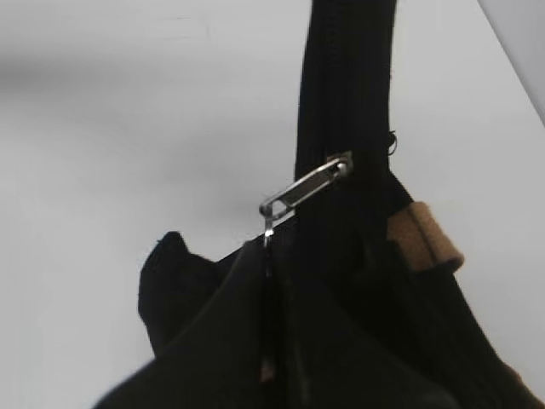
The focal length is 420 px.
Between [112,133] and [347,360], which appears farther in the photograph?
[112,133]

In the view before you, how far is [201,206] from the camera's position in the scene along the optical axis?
356mm

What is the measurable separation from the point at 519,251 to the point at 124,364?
1.145ft

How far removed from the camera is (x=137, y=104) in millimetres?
387

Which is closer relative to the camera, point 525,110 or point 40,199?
point 40,199

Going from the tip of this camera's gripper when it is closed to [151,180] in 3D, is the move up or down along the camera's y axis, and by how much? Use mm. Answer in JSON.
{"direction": "up", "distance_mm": 33}

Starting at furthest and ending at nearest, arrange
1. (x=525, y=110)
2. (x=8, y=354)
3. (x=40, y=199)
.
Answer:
(x=525, y=110), (x=40, y=199), (x=8, y=354)

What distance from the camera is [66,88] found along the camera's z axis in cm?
38.4

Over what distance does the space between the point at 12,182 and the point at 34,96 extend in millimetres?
84

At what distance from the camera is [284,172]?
0.38 m

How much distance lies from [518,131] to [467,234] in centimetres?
14.1

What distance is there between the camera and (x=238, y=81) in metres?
0.41

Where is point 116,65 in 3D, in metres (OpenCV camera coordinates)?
(-0.151, -0.118, 0.401)

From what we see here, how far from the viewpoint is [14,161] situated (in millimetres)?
350

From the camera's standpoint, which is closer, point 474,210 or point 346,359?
point 346,359

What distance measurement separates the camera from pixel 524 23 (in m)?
0.48

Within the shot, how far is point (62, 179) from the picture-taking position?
350 millimetres

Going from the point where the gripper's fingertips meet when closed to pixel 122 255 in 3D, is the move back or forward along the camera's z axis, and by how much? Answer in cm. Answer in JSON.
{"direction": "forward", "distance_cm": 20.9}

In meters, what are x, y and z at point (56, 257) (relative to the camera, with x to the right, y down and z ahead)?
(-0.167, 0.053, 0.324)

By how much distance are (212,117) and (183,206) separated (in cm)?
9.3

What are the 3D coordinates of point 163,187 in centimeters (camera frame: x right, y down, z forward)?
(-9.5, -0.1, 35.8)

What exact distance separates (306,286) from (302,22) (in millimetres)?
417

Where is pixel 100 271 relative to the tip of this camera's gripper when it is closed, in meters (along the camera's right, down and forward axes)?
(-0.132, 0.038, 0.202)

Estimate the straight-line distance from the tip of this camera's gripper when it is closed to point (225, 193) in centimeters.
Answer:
24.7

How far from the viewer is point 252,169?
1.236 feet

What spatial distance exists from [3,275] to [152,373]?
1.030 feet

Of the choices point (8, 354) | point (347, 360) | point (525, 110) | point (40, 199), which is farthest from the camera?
point (525, 110)
